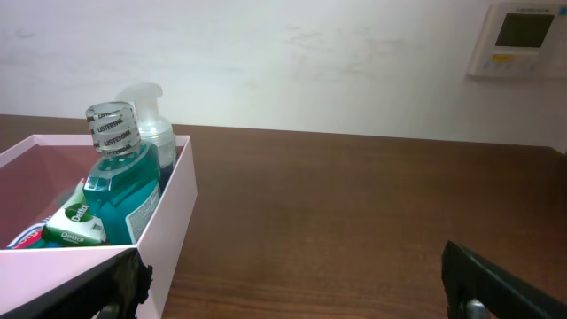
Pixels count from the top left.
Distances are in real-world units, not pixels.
From the point at (x=415, y=67), how far is the point at (x=524, y=252)?
Answer:
36.2 cm
Between the point at (x=371, y=121) and the point at (x=120, y=237), how far is it?
Answer:
52.4 cm
How much extra distance from the camera does the point at (x=308, y=23) have compared with the point at (x=460, y=198)?
Answer:
9.6 cm
How far back from the lens is the point at (x=371, y=121)?
Answer:
61.5 cm
What's the z-distance of the point at (x=524, y=252) from the camera?
Answer:
34.1 cm
Find the real distance, not the image one, between the point at (x=408, y=175) and the point at (x=460, y=198).
Answer:
8.2 cm
